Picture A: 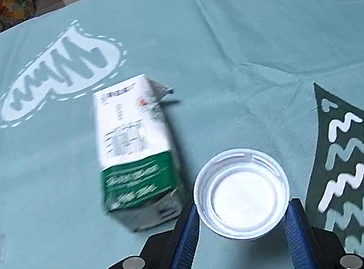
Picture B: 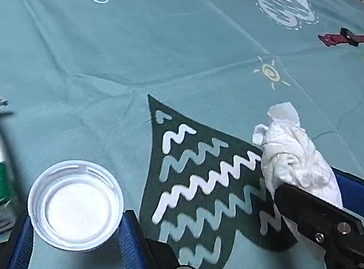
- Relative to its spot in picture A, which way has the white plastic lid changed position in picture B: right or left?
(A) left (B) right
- A
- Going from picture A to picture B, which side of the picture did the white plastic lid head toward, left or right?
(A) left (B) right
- A
